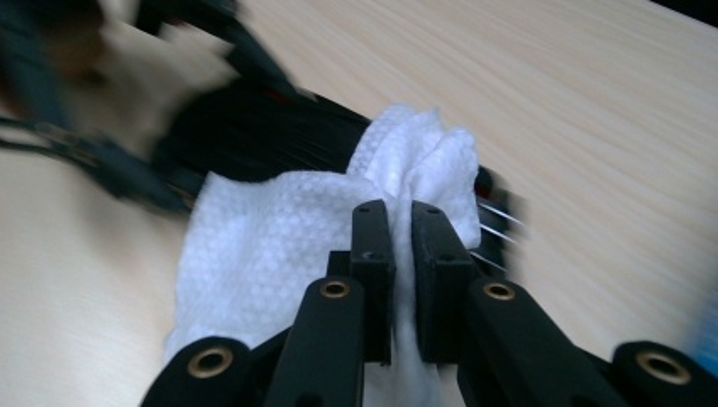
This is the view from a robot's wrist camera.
the spot at (204, 117) distance to camera:
15.5 cm
depth offset the spot at (437, 262) relative to the spot at (684, 379):
2.1 cm
measured depth of the wipe seen at (280, 246):
9.7 cm
the spot at (56, 99) camera range:
11.9 cm
the spot at (503, 141) range from camera:
20.6 cm
the spot at (314, 238)/the spot at (244, 39) farther from lens:
The spot at (244, 39)
